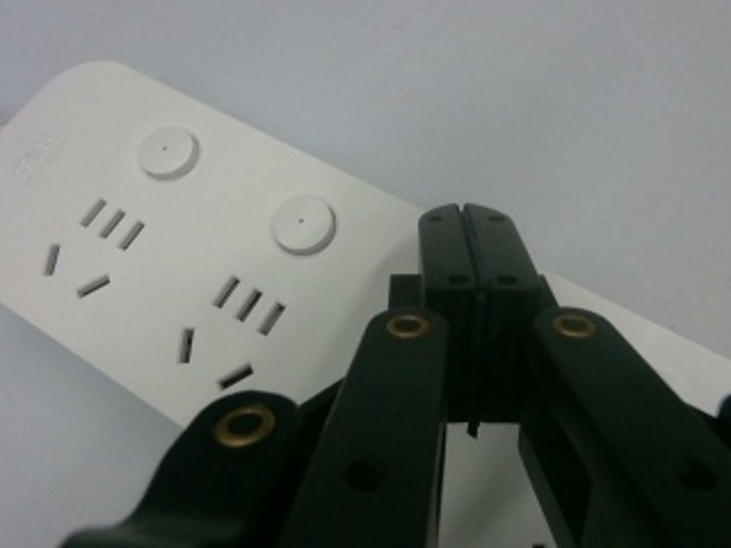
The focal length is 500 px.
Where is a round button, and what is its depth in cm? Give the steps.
Pixel: (304, 222)
Edge pixels: (283, 246), (325, 204)
Size in the image = √((325 - 283)² + (246 - 204)²) = 59 px
Real size ≈ 1.4 cm
Depth = focal length · real size / size in the image = 500 · 1.4 / 59 = 11.9 cm
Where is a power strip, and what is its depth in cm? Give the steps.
Pixel: (197, 254)
Edge pixels: (91, 361), (250, 129)
Size in the image = √((250 - 91)² + (361 - 129)²) = 281 px
Real size ≈ 6.6 cm
Depth = focal length · real size / size in the image = 500 · 6.6 / 281 = 11.7 cm
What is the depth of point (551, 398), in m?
0.067
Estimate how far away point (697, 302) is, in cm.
13.6
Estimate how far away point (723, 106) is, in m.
0.156
